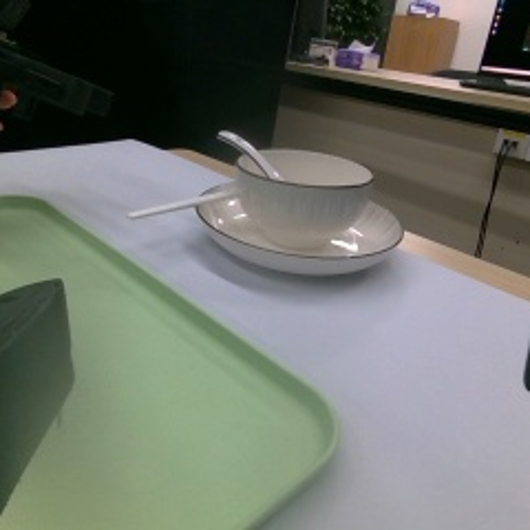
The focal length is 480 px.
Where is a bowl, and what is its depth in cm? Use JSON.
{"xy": [303, 208], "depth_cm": 35.9}
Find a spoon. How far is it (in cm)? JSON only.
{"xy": [226, 135], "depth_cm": 42.0}
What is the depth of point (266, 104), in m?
1.332
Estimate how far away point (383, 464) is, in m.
0.220
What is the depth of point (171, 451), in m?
0.213
